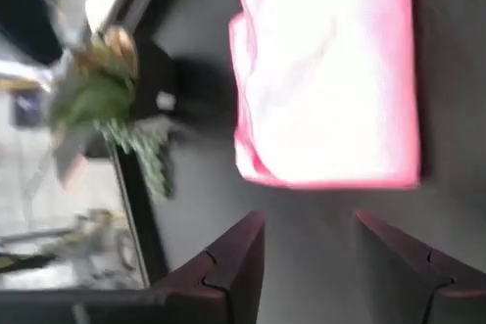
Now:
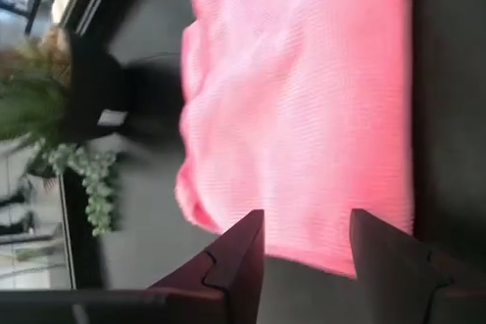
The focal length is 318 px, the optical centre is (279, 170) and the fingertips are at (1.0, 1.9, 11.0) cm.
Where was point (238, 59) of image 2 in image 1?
[281, 47]
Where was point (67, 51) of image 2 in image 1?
[130, 45]
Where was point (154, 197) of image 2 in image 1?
[203, 169]
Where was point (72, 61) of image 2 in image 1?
[136, 54]
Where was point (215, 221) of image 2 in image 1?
[271, 172]
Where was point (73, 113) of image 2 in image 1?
[139, 97]
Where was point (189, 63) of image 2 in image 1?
[237, 49]
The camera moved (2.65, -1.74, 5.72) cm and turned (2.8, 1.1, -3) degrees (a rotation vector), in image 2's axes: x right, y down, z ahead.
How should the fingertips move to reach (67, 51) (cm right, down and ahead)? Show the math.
In image 1: (130, 45)
Lens distortion: small
Without the rotation = (130, 45) rotated by (-2.8, -1.1, 3) degrees = (132, 54)
Parallax in x = 132 − 67 = 65 px
Pixels from centre = 132 − 279 = -147 px
Depth = (focal length × move right − pixels from centre × move ahead) ÷ parallax = (318 × 2.65 − (-147) × 5.72) ÷ 65 = (842.7 − (-840.84)) ÷ 65 = 1683.54 ÷ 65 = 25.9 cm
Right of the camera ≈ -17.6 cm
Down from the camera ≈ -9.8 cm
Offset = (right, down, depth) − fingertips = (-17.6, -9.8, 25.9) − (1.0, 1.9, 11.0) = (-18.6, -11.7, 14.9) cm
Between the fingers? no
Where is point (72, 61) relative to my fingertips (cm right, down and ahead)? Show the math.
In image 1: (136, 54)
Lens distortion: small
Without the rotation = (136, 54) rotated by (-2.8, -1.1, 3) degrees = (137, 63)
Parallax in x = 137 − 72 = 65 px
Pixels from centre = 137 − 279 = -142 px
Depth = (focal length × move right − pixels from centre × move ahead) ÷ parallax = (318 × 2.65 − (-142) × 5.72) ÷ 65 = (842.7 − (-812.24)) ÷ 65 = 1654.94 ÷ 65 = 25.5 cm
Right of the camera ≈ -16.9 cm
Down from the camera ≈ -8.9 cm
Offset = (right, down, depth) − fingertips = (-16.9, -8.9, 25.5) − (1.0, 1.9, 11.0) = (-17.9, -10.8, 14.5) cm
Between the fingers? no
